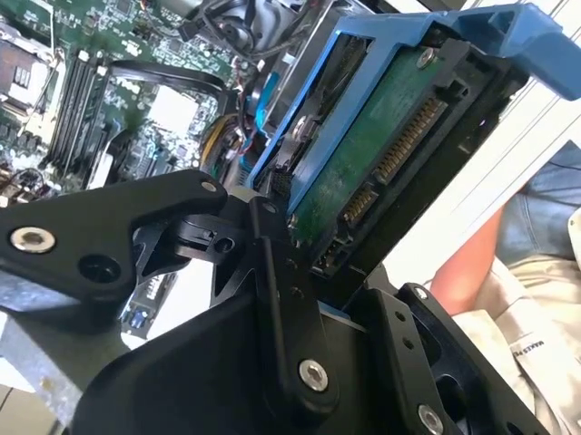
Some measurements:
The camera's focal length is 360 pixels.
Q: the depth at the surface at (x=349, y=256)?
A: It's 10.6 centimetres away.
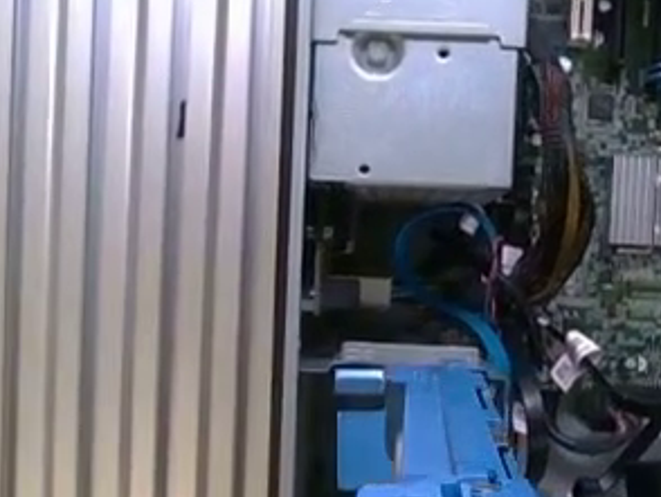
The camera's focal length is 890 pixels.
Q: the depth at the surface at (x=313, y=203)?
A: It's 29.8 centimetres away.
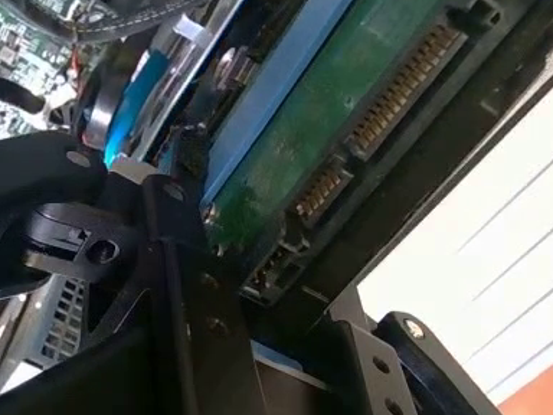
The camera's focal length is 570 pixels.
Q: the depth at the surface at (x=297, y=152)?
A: It's 11.1 centimetres away.
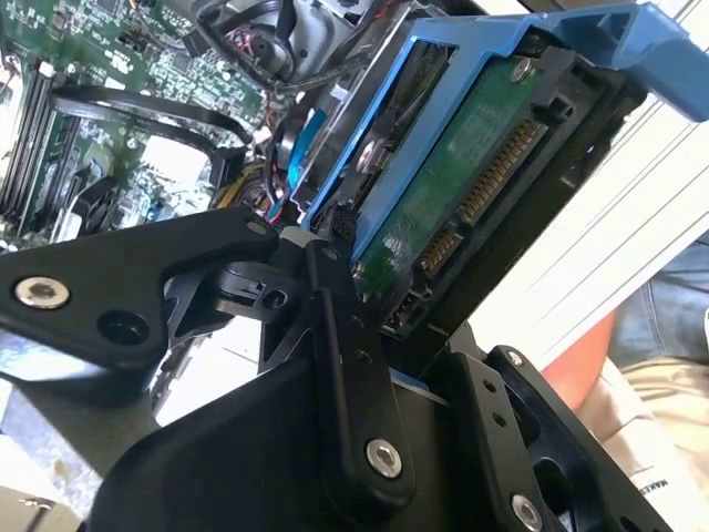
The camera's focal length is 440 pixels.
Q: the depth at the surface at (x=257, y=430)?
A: It's 6.7 centimetres away.
